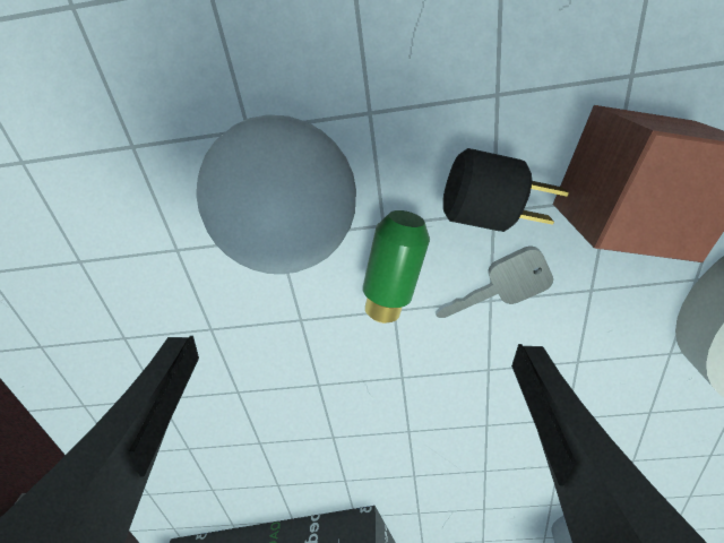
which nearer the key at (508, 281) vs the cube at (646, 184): cube
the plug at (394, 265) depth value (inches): 6.9
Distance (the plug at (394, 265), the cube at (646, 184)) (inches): 3.6
